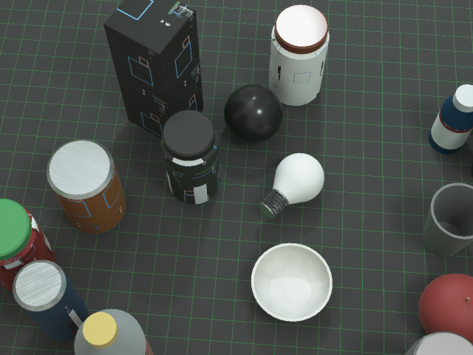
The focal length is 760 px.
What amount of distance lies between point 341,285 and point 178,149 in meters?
0.252

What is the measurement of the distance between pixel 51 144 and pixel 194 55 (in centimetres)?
23.4

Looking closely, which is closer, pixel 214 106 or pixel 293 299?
pixel 293 299

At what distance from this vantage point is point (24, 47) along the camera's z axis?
3.388ft

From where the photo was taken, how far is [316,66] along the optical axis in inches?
36.02

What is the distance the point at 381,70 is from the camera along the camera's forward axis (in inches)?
39.98

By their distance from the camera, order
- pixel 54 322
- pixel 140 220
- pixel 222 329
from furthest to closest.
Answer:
1. pixel 140 220
2. pixel 222 329
3. pixel 54 322

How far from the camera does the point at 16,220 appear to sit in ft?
2.598

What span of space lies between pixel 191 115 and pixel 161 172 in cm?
13.9

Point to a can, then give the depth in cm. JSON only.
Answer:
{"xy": [49, 299], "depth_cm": 74.4}

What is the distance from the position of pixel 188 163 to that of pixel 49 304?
21.0 centimetres

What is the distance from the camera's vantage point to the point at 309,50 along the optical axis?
0.881 metres

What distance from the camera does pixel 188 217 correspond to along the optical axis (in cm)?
92.6

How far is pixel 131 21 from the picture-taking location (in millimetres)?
801

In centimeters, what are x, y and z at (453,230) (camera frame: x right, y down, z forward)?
(26.0, 6.3, 91.3)

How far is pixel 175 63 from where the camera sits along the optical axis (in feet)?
2.729

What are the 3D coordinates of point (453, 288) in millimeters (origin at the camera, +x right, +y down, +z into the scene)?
(231, 119, 811)

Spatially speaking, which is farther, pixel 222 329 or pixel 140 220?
pixel 140 220
